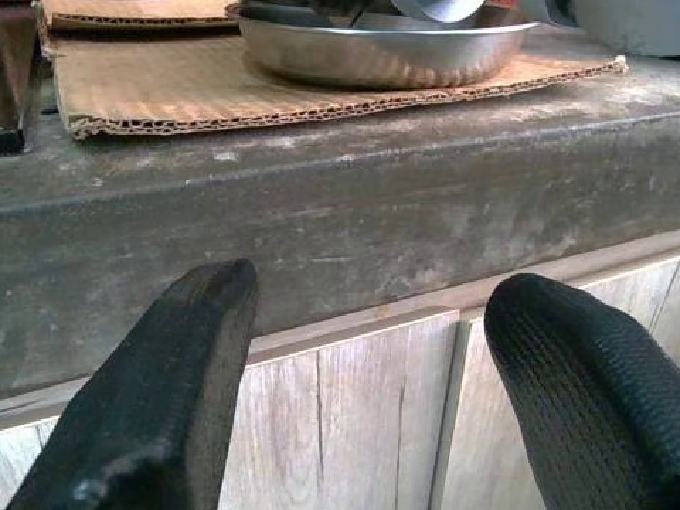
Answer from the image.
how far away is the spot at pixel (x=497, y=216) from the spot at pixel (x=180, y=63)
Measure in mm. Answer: 195
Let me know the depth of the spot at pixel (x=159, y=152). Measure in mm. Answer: 218
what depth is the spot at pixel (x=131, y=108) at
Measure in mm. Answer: 234
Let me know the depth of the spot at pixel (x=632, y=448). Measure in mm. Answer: 62
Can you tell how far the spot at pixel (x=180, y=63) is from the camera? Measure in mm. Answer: 322
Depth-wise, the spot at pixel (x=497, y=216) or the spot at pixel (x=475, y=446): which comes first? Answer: spot at pixel (x=497, y=216)
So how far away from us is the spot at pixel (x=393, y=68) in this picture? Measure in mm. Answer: 261
